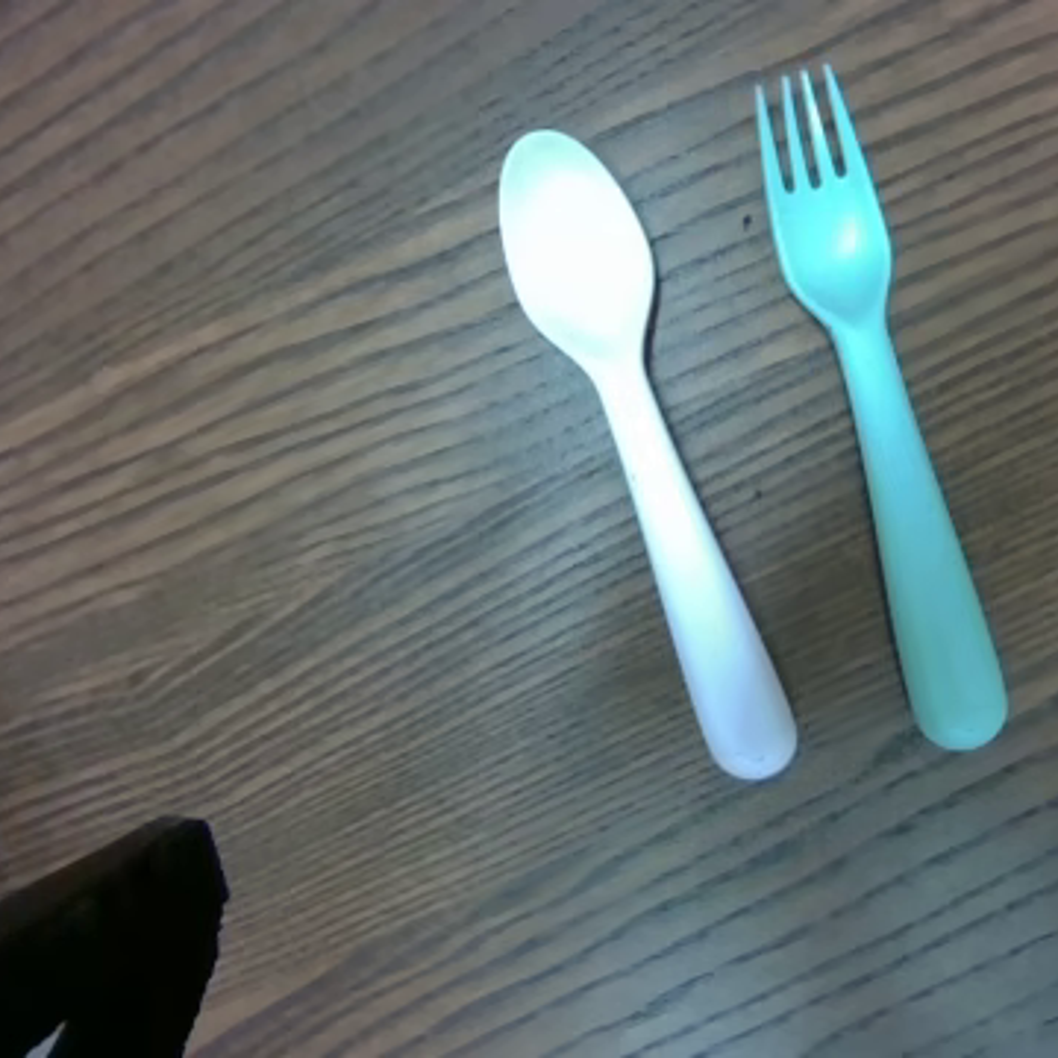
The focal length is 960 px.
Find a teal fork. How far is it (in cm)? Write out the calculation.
Location: (827, 210)
Opposite edges: (784, 77), (975, 744)
Size in pixels = √((975 − 784)² + (744 − 77)²) = 694 px
Actual size ≈ 16.3 cm
Depth = focal length × actual size / size in pixels = 960 × 16.3 / 694 = 22.5 cm
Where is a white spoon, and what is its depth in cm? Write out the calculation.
Location: (580, 254)
Opposite edges: (525, 135), (790, 760)
Size in pixels = √((790 − 525)² + (760 − 135)²) = 679 px
Actual size ≈ 15.9 cm
Depth = focal length × actual size / size in pixels = 960 × 15.9 / 679 = 22.5 cm
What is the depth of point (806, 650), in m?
0.23
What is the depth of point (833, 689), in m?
0.23
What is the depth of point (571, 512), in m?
0.23
